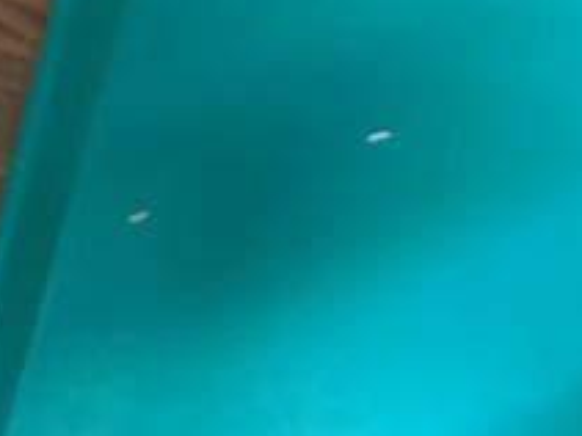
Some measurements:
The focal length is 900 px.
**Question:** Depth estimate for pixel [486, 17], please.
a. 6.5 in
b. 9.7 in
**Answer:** b

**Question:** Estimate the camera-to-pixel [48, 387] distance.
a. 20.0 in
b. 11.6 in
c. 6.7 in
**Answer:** b

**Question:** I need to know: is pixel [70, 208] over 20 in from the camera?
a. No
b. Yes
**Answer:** a

